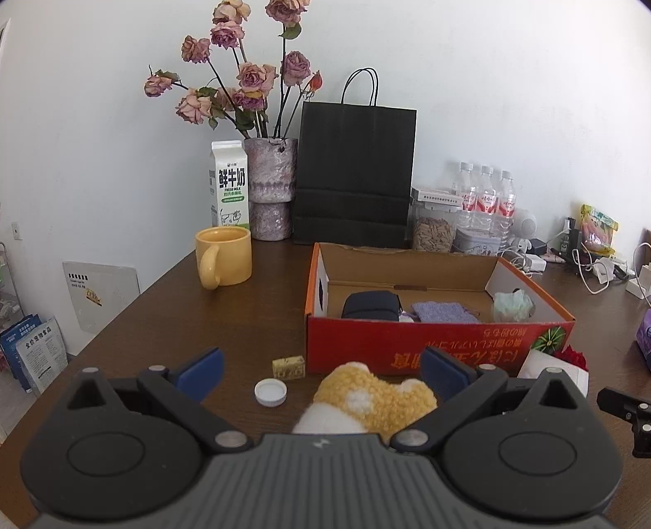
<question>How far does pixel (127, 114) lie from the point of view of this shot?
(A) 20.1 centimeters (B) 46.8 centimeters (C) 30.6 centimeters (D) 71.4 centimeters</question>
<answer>(D)</answer>
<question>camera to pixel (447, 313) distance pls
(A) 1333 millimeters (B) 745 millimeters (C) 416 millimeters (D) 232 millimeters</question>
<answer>(C)</answer>
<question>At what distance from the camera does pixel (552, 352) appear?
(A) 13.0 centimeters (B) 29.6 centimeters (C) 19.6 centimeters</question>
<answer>(B)</answer>
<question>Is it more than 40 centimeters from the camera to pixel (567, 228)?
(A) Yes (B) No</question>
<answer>(A)</answer>
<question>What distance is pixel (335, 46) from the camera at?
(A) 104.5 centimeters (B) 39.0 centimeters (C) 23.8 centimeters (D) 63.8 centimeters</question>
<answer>(D)</answer>
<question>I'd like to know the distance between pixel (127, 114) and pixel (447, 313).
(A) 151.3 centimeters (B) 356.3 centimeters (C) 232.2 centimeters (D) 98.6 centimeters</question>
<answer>(D)</answer>
